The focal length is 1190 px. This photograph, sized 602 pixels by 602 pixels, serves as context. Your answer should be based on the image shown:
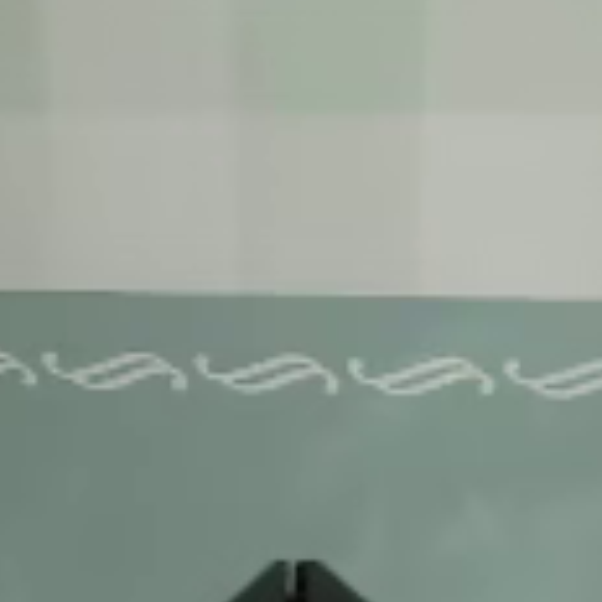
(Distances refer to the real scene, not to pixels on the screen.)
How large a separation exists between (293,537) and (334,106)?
0.360 feet

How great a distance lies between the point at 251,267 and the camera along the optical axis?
0.275 meters

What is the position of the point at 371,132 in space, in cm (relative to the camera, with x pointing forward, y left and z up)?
(26.3, -1.5, 3.7)

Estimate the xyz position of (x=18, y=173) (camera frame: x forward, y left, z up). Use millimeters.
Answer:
(270, 64, 29)

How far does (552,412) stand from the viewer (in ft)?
0.934

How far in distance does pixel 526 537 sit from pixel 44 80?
160 millimetres

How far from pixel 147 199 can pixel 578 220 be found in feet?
0.317

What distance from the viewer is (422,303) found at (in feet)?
0.906

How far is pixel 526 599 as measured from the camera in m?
0.305

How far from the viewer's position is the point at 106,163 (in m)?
0.268

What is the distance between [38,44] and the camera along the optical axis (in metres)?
0.260

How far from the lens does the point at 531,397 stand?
283 mm

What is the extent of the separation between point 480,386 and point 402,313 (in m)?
0.026

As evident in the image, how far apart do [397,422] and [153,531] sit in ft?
0.227

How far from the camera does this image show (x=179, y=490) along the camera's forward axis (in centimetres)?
29.6

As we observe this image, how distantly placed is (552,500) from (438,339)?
0.052 meters

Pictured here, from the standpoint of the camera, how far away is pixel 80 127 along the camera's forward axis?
10.46 inches

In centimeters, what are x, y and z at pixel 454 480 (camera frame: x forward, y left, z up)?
(29.2, -3.8, -4.4)
